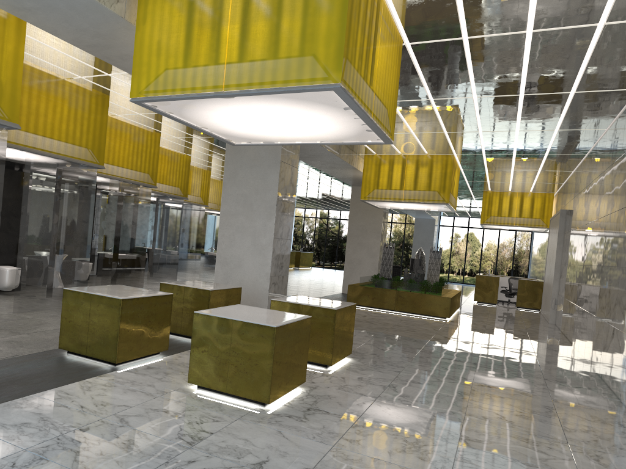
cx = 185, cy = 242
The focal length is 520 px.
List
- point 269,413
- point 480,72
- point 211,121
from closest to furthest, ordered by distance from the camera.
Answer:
point 269,413 → point 211,121 → point 480,72

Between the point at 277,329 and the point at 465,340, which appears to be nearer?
the point at 277,329

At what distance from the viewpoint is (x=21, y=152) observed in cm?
1331

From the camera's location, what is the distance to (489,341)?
581 inches

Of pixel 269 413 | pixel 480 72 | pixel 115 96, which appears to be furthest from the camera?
pixel 115 96

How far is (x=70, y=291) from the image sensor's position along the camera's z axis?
8.90m

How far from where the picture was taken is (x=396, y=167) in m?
19.4

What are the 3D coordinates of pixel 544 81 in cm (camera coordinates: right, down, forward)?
(706, -317, 1026)

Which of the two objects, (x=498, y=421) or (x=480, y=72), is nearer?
(x=498, y=421)

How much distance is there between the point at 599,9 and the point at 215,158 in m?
17.8

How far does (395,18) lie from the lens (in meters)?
8.21

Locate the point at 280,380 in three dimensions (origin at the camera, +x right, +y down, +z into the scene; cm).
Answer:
(130, 193, 728)

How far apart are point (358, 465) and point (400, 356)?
21.9 feet

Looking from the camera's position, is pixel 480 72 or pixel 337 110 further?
pixel 480 72

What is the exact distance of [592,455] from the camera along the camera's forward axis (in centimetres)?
643

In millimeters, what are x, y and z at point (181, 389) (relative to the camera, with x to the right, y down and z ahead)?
(-80, 2150, 7599)

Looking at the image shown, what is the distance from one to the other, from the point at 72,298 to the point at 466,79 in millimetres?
8874

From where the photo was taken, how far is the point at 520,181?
23118mm

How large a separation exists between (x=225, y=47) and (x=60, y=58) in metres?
6.04

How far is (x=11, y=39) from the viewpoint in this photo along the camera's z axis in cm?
899

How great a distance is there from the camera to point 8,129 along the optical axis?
30.7 ft

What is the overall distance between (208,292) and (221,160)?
15.1m

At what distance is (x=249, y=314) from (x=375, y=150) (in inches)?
525
